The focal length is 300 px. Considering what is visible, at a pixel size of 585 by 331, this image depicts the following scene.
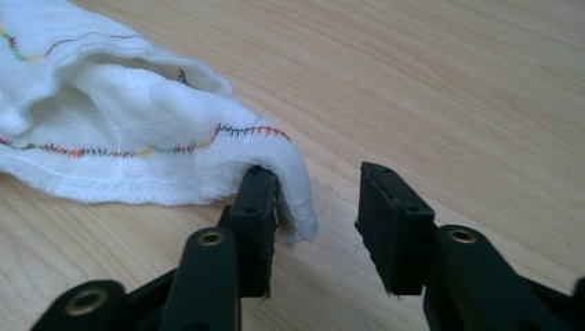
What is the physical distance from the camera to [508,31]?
0.832ft

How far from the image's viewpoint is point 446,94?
205 millimetres

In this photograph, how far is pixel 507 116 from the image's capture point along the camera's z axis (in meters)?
0.199

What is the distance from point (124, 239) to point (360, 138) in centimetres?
13.4

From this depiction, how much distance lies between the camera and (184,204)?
138 millimetres

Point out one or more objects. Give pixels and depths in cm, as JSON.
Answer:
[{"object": "cloth", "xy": [124, 130], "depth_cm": 14.1}]

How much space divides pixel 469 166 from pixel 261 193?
14.9cm

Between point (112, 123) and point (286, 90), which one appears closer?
point (112, 123)

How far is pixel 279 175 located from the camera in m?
0.096

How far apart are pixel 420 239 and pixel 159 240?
0.373ft

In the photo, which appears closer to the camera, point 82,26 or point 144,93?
point 144,93

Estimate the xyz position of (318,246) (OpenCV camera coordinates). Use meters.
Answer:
(0.012, 0.039, 0.144)

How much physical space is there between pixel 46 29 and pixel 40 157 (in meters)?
0.074

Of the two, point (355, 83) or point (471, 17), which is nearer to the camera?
point (355, 83)

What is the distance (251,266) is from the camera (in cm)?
7.3

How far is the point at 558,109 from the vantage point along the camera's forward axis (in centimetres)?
20.7

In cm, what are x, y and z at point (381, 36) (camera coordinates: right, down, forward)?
(7.0, -10.1, 23.4)

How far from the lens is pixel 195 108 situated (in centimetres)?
11.9
